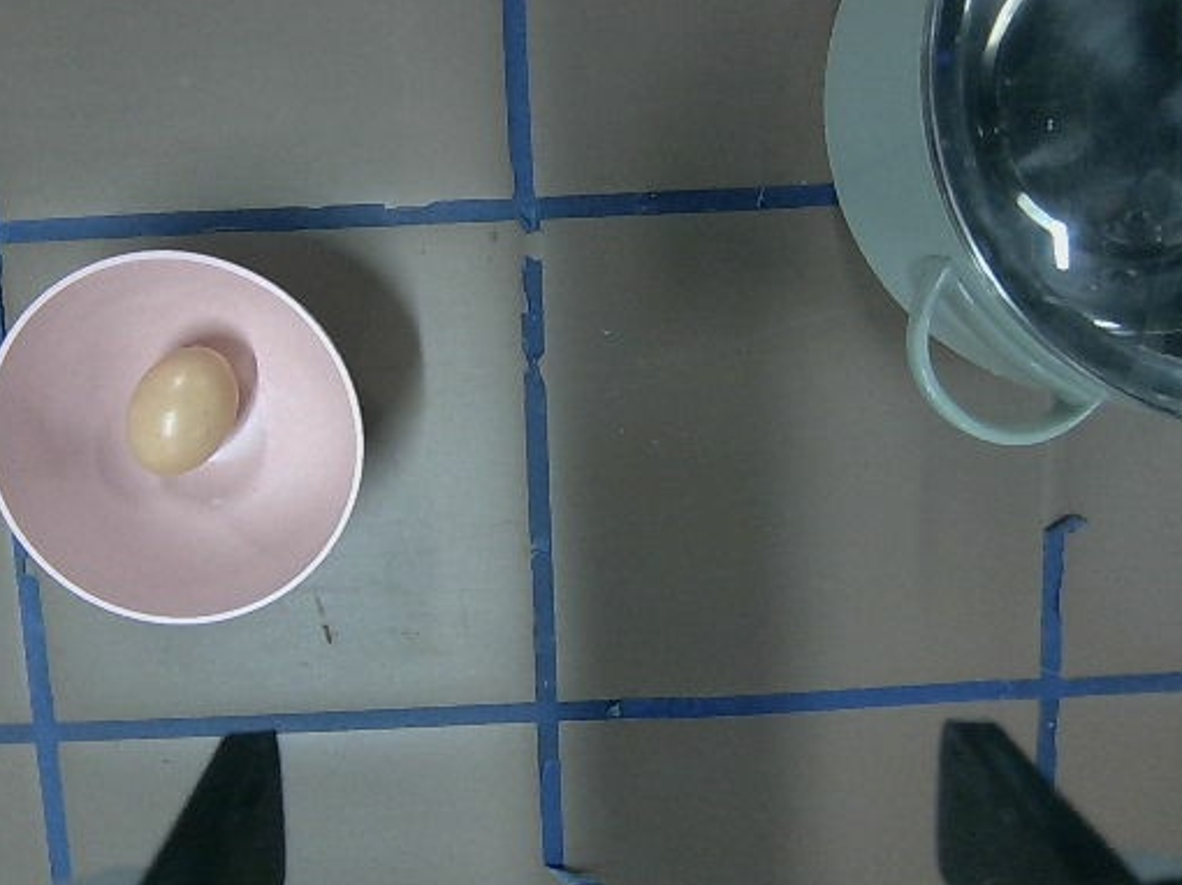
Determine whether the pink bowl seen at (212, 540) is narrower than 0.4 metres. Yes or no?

yes

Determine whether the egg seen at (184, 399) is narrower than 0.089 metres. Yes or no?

yes

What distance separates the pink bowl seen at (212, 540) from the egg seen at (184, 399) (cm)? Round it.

7 centimetres

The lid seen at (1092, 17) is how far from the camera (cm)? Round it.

42 centimetres

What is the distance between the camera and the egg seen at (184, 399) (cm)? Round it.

45 centimetres

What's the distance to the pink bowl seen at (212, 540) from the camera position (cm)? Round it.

47 centimetres

